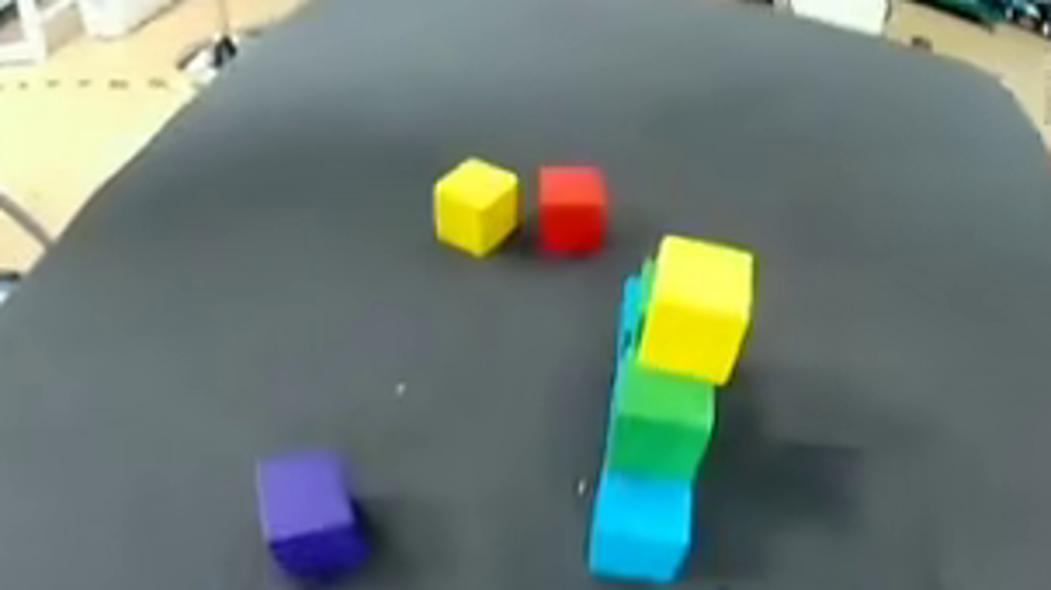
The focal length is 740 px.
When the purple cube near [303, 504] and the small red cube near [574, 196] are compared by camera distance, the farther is the small red cube.
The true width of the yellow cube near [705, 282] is 29 mm.
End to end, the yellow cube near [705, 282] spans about 43 mm.
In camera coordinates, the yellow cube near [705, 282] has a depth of 221 mm.
